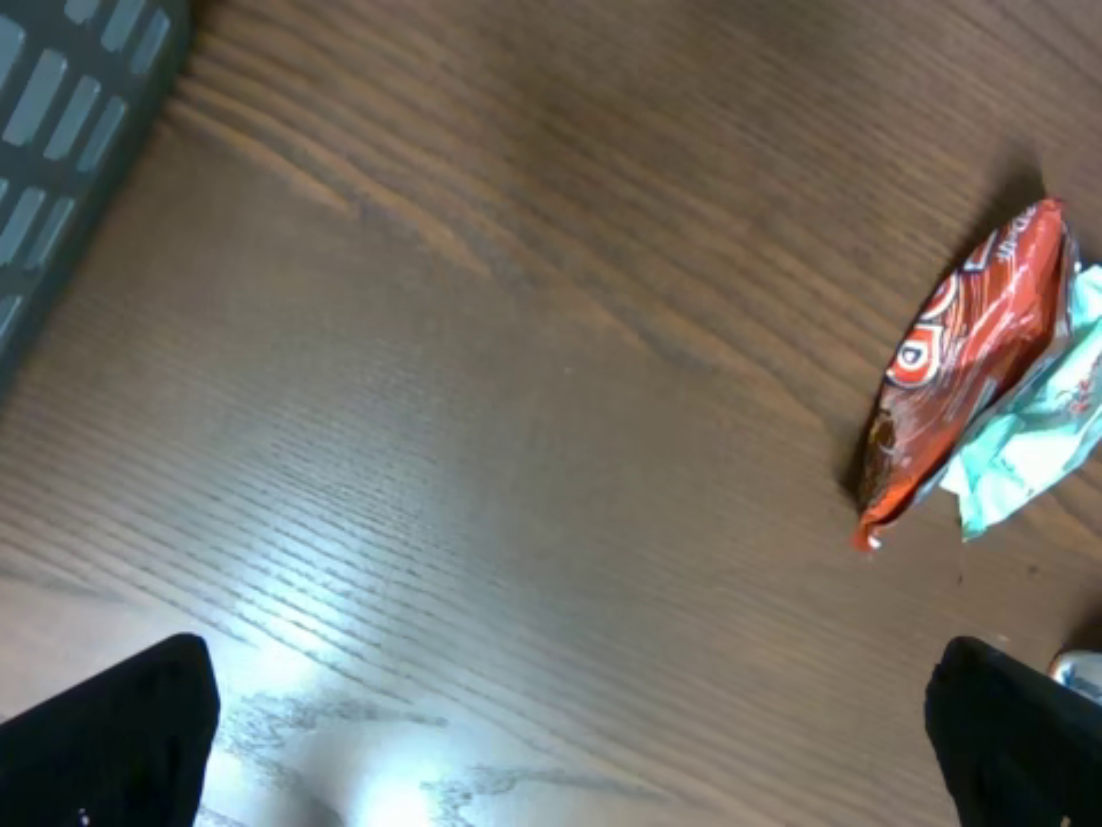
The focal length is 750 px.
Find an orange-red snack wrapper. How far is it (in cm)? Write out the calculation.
Location: (990, 325)
Edge pixels: (910, 329), (991, 404)
Span in pixels = √((991 - 910)² + (404 - 329)²) = 110 px
Physical span ≈ 4.6 cm
Depth = focal length × physical span / span in pixels = 750 × 4.6 / 110 = 31.4 cm
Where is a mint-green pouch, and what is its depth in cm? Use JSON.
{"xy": [1031, 437], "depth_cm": 30.1}
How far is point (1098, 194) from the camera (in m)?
0.340
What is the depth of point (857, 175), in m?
0.326
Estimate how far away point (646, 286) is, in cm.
31.9
